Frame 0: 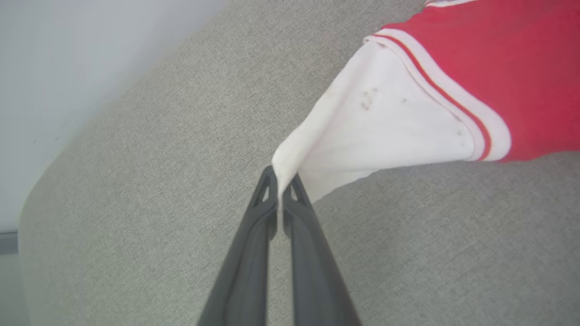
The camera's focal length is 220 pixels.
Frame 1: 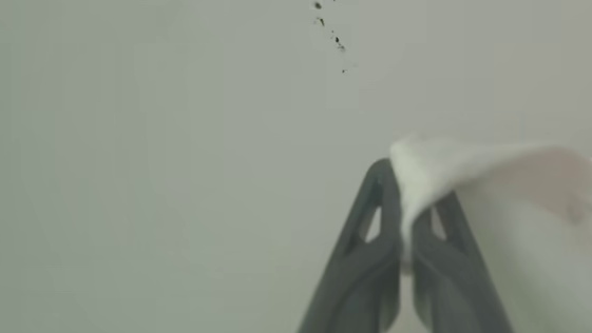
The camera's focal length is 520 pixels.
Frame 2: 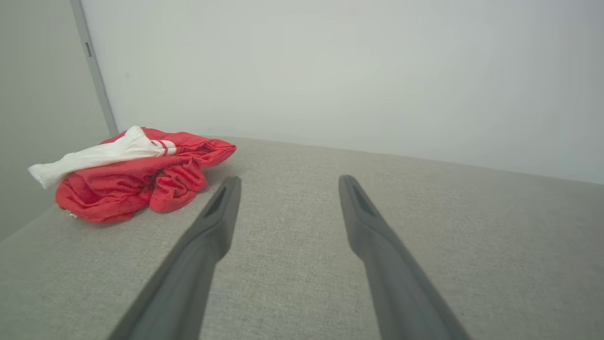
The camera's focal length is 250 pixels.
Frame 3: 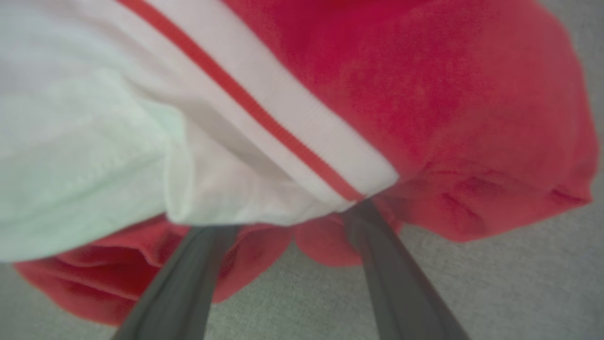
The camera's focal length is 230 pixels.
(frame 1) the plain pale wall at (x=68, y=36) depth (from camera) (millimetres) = 394
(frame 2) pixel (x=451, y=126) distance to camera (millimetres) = 624
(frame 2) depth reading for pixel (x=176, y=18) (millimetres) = 604
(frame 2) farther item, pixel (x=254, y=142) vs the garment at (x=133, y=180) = pixel (x=254, y=142)
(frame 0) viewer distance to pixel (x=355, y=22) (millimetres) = 203
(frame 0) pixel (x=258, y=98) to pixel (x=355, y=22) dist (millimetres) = 115
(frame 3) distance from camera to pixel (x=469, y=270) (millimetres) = 104
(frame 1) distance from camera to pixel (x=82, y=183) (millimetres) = 389
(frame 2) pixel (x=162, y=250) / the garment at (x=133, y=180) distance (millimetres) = 104
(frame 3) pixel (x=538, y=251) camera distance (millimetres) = 102
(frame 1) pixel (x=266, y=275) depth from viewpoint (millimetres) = 446
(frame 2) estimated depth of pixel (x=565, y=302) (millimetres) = 216
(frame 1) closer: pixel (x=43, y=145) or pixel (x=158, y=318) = pixel (x=43, y=145)
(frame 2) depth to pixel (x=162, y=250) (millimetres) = 251
